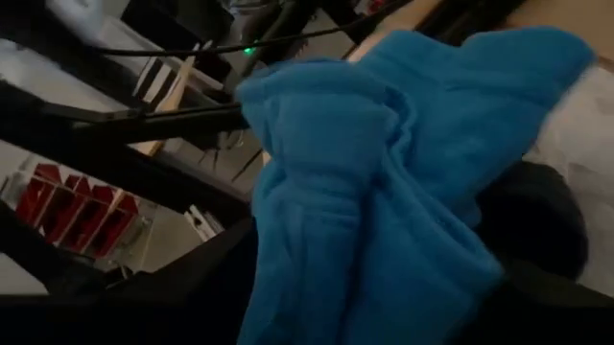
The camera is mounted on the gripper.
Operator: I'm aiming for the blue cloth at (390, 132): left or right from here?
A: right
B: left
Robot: A
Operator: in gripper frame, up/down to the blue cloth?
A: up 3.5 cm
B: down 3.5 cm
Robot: A
